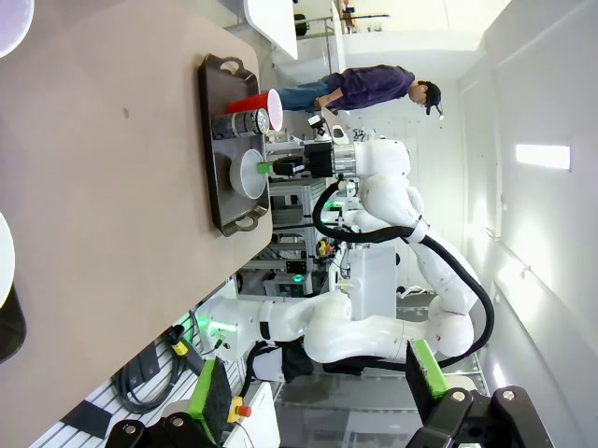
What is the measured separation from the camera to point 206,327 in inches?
34.14

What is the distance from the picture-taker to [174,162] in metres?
0.558

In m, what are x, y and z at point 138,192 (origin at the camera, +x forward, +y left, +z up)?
(0.470, 0.240, 0.055)

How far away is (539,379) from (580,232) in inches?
52.66

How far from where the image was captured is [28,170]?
281mm

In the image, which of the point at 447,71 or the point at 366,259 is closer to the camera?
the point at 366,259

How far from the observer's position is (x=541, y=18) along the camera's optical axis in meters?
1.926

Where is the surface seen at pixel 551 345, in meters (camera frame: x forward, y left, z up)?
(2.122, -2.091, -0.963)

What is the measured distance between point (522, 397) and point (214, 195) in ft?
2.099

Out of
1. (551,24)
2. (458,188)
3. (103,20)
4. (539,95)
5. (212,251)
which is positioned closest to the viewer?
(103,20)

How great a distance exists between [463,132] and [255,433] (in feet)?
13.903

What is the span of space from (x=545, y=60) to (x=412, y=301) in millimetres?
3041

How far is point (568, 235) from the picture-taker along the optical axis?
201.9cm

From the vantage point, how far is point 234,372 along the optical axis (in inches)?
39.98

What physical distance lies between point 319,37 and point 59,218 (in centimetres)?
363.3

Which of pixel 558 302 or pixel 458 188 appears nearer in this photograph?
pixel 558 302

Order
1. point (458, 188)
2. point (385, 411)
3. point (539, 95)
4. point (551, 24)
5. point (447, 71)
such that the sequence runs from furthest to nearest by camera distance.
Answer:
point (458, 188) → point (447, 71) → point (385, 411) → point (539, 95) → point (551, 24)

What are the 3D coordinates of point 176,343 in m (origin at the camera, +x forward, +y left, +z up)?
(0.709, 0.278, -0.259)

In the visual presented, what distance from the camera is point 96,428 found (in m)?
0.467

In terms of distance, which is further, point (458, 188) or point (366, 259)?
point (458, 188)

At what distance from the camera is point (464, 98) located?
3943 mm

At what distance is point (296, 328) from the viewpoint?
2.862 feet

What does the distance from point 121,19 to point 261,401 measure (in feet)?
3.732
